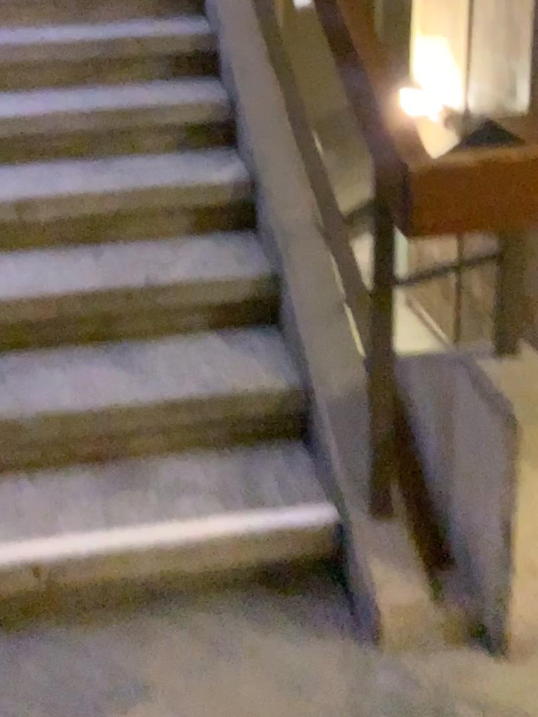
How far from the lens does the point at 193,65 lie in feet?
10.7

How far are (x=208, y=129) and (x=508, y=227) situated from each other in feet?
5.23

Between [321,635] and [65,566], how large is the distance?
520mm

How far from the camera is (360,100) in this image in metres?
1.78

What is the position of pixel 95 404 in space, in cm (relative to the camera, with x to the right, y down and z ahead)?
(-39, 10, 235)

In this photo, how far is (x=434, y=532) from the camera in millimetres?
2320

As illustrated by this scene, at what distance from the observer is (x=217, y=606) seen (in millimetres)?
2182

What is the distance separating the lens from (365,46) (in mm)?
1870

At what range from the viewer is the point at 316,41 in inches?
89.7

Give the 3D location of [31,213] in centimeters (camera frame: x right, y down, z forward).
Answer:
(-63, -39, 276)

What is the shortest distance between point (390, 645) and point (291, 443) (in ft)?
1.73

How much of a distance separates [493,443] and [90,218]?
1.36 m

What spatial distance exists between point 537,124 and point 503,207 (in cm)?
25

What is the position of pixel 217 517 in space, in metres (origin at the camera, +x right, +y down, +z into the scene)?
(-0.11, 0.33, 2.22)

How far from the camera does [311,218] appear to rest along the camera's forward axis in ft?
7.89

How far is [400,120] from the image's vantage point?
172 centimetres

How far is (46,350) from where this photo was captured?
97.6 inches

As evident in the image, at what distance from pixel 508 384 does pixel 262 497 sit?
0.63 metres
